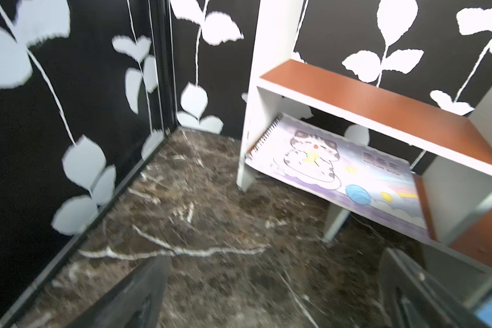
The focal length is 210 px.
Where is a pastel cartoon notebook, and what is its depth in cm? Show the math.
Location: (361, 178)
Endpoints: (262, 135), (419, 203)
Size in the image = sqrt((419 - 262)**2 + (203 - 135)**2) = 171 px
Physical size ~ 28.1 cm
Depth = focal length * physical size / size in the image = 210 * 28.1 / 171 = 34.5 cm
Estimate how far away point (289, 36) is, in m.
0.36
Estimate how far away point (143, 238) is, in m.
0.35
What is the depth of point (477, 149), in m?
0.26
